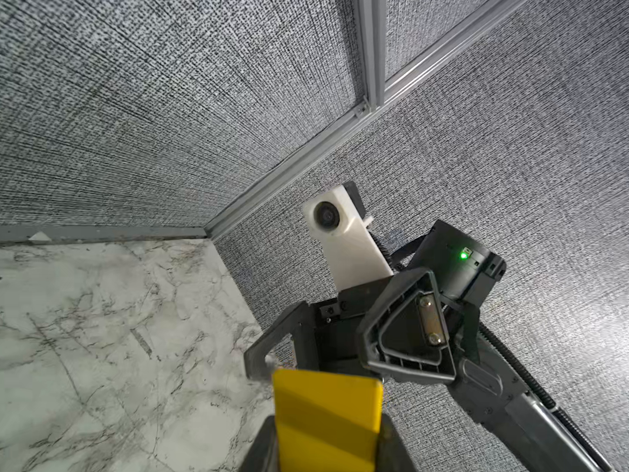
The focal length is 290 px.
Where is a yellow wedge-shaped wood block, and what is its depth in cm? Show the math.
Position in the image: (328, 406)
Endpoints: (275, 424), (377, 436)
Apparent span = sqrt((377 - 275)**2 + (436 - 424)**2) = 103 px
True span ~ 2.8 cm
Distance from the camera = focal length * true span / apparent span = 290 * 2.8 / 103 = 7.9 cm
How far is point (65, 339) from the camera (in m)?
0.316
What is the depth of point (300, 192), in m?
0.681
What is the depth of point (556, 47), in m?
0.543
